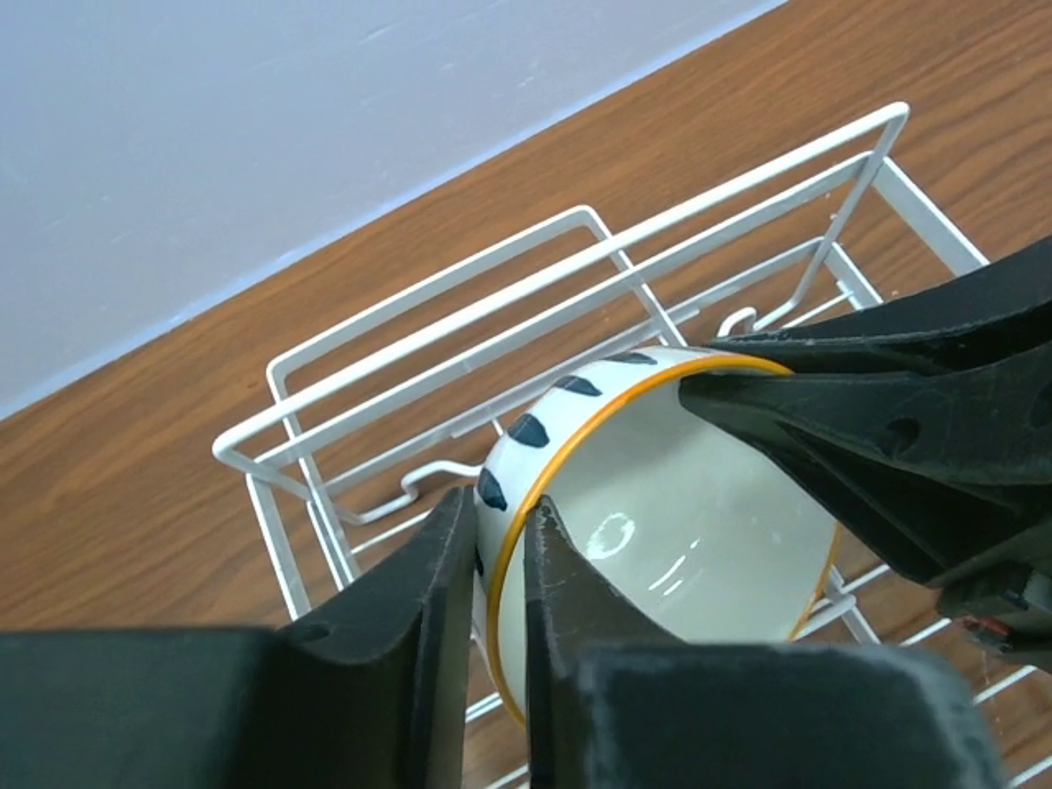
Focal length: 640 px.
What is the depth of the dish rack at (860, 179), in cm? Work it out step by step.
True span ≈ 25.9 cm
Opposite edges: (251, 504), (902, 170)
Apparent span = √((902 - 251)² + (504 - 170)²) = 732 px
Depth = focal length · true span / apparent span = 640 · 25.9 / 732 = 22.6 cm
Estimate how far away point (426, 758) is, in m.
0.07
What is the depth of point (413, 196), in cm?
38.4
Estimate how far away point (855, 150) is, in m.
0.37
